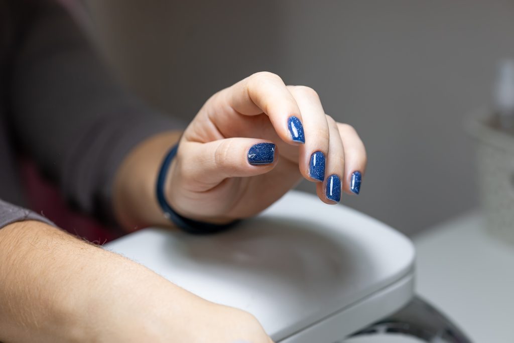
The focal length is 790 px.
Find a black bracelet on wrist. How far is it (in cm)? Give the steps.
Pixel: (173, 214)
Opposite edges: (159, 170), (202, 234)
Span in the image = sqrt((202 - 159)^2 + (234 - 170)^2) = 77 px
Physical span ≈ 5.0 cm
Depth = focal length * physical span / span in the image = 790 * 5.0 / 77 = 51.3 cm
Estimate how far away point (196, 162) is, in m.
0.453
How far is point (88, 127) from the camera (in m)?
0.715
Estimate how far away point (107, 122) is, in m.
0.705
